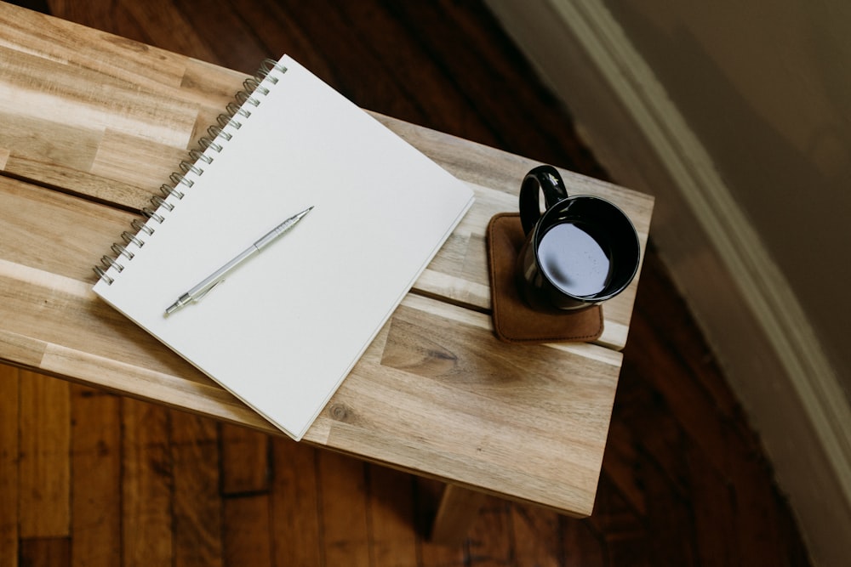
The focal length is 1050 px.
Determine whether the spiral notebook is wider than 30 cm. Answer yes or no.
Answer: no
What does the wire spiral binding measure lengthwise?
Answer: roughly 22.6 cm
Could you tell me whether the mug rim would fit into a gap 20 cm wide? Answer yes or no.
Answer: yes
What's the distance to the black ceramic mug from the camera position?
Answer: roughly 83.0 cm
